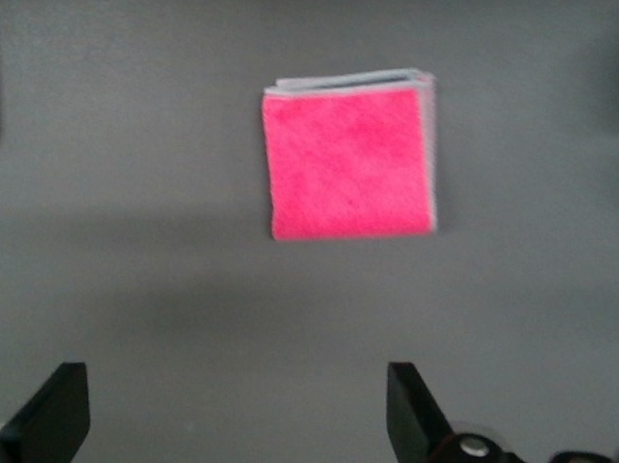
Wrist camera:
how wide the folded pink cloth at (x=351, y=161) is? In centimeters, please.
12 cm
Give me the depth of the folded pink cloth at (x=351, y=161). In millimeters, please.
The depth is 377 mm.
